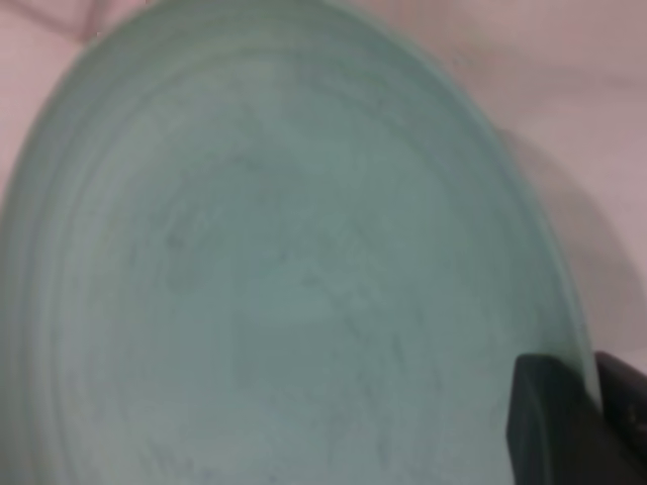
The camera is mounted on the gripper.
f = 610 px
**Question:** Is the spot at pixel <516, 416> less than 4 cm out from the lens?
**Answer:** nope

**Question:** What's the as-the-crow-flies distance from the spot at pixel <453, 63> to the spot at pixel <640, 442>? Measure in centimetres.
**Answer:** 18 cm

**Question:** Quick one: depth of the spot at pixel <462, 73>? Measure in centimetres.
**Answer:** 24 cm

